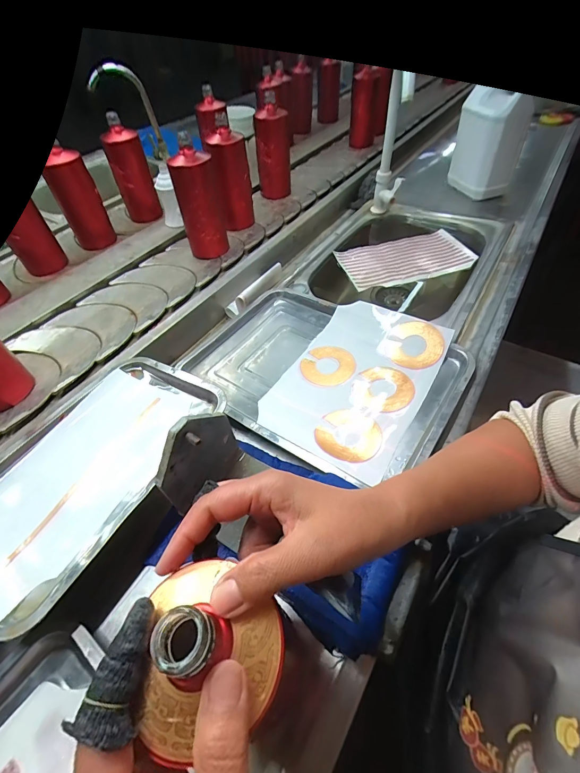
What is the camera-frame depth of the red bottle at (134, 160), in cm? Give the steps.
Opposite edges: (110, 111), (147, 223)
Real span across the line of sight ≈ 28.1 cm
Span in the image = √((147 − 110)² + (223 − 111)²) = 118 px
Focal length ≈ 350 px
Distance = focal length × real span / span in the image = 350 × 28.1 / 118 = 83.3 cm
